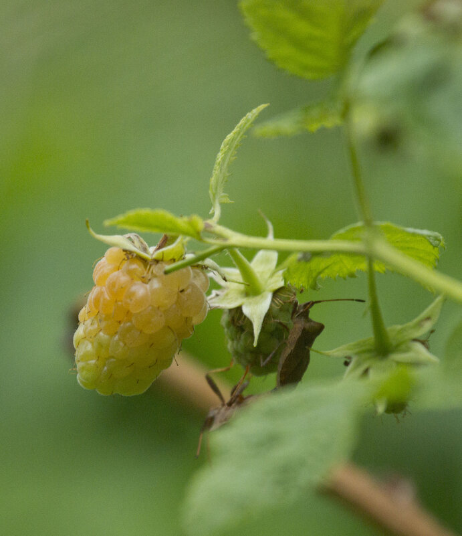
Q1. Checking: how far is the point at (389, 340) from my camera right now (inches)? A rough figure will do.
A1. 5 in.

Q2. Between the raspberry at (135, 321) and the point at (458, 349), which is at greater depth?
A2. The raspberry at (135, 321).

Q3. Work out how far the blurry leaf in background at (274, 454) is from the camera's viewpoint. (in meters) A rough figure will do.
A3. 0.10 m.

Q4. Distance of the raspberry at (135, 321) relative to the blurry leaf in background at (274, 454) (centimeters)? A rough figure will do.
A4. 5 cm.

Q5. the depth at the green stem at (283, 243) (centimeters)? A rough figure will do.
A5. 11 cm.

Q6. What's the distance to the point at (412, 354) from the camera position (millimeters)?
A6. 134 mm.

